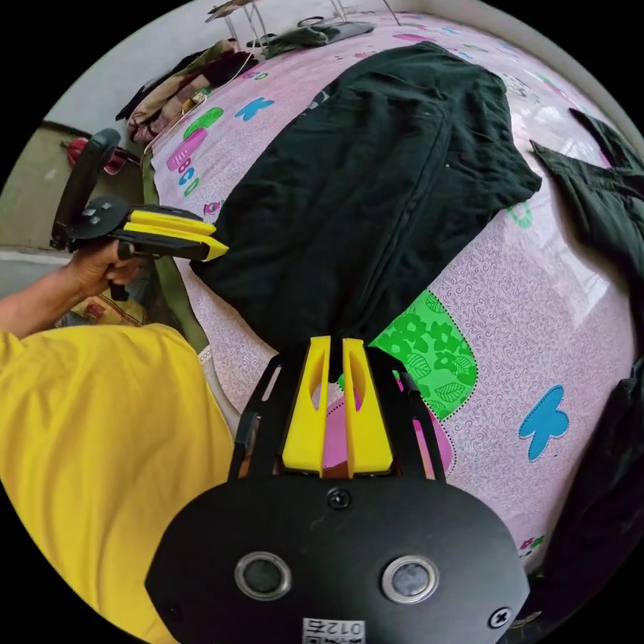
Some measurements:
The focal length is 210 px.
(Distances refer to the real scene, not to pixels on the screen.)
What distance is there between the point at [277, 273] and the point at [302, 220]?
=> 5.8 cm
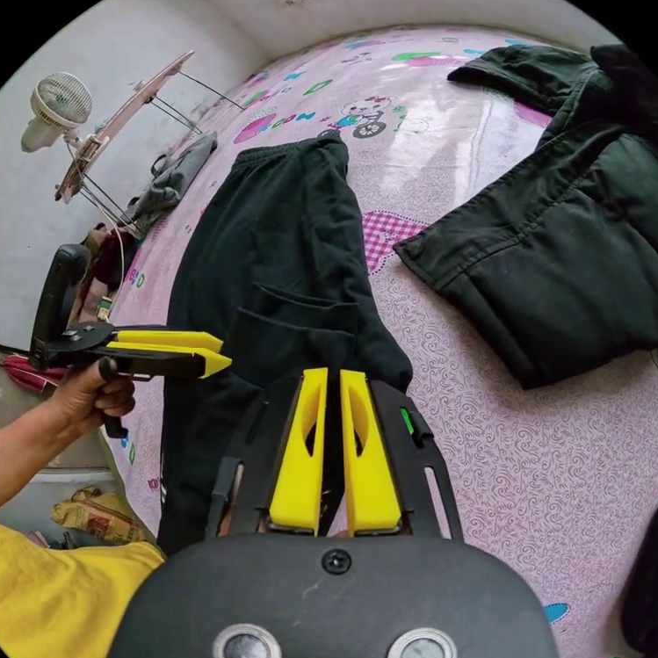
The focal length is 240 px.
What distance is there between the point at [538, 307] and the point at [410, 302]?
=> 10.2 cm
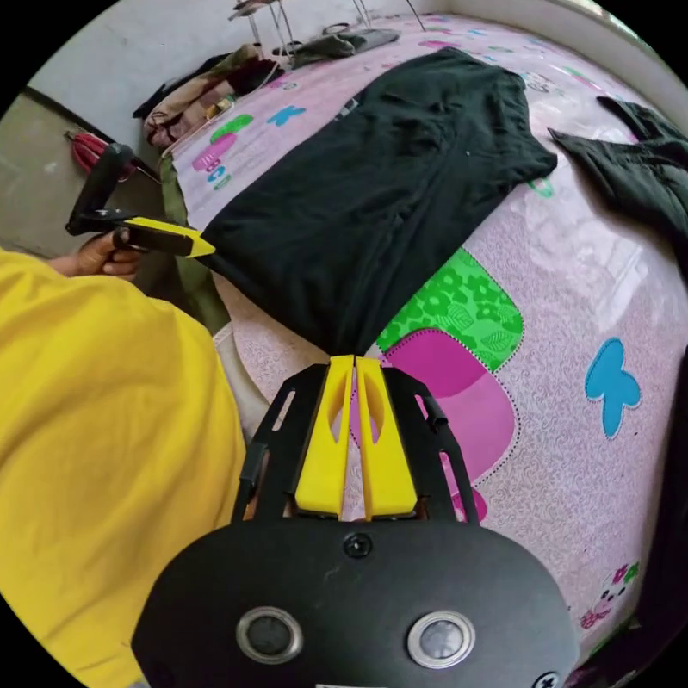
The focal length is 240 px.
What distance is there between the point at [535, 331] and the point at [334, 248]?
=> 19.2 cm
